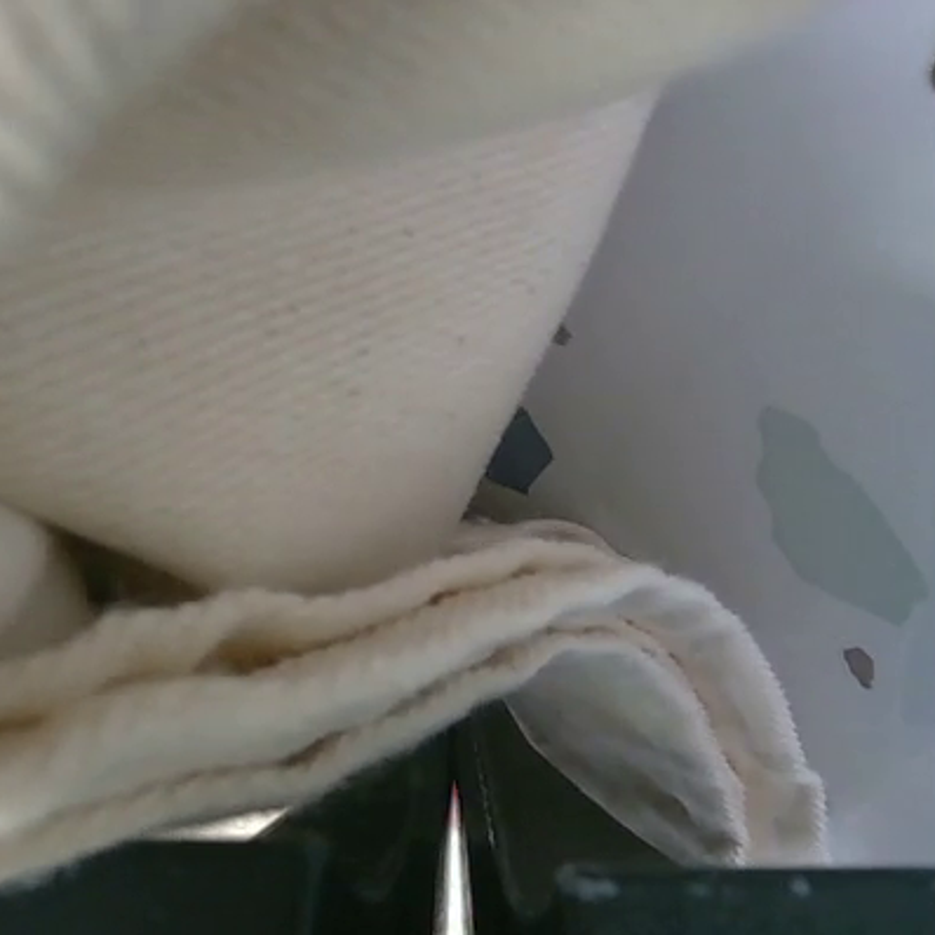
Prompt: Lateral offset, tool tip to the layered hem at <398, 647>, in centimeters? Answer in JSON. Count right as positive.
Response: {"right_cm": -0.4}

